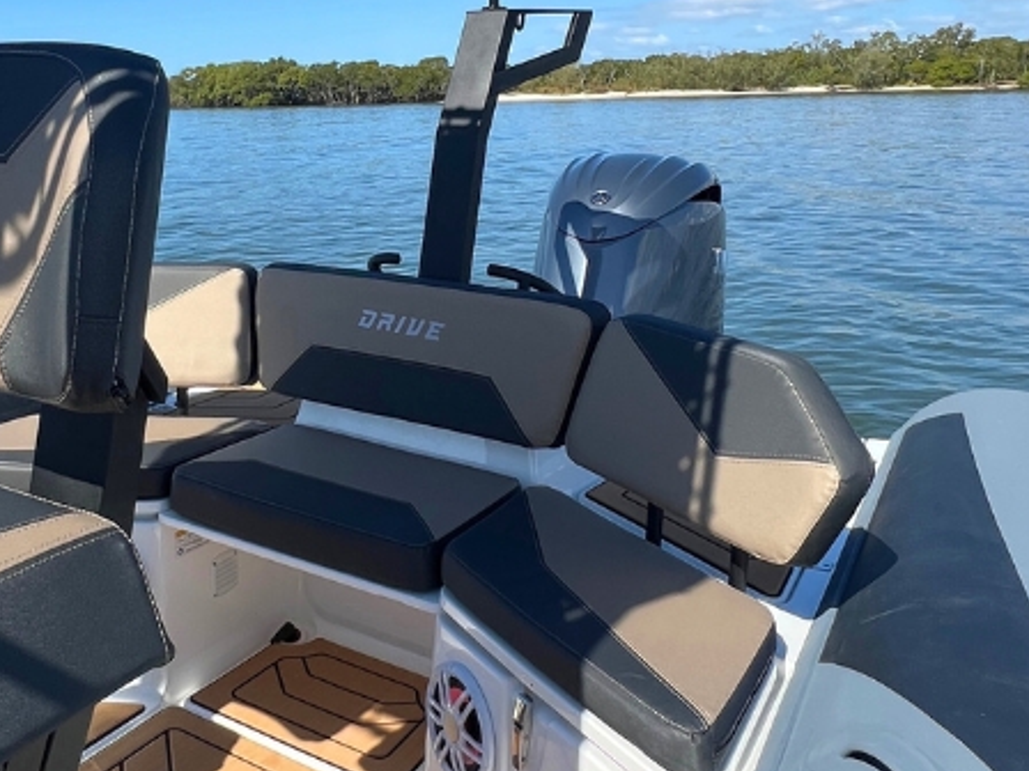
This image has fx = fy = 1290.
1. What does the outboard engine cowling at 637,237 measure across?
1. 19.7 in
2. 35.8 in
1
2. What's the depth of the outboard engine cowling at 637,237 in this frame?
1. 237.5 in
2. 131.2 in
2
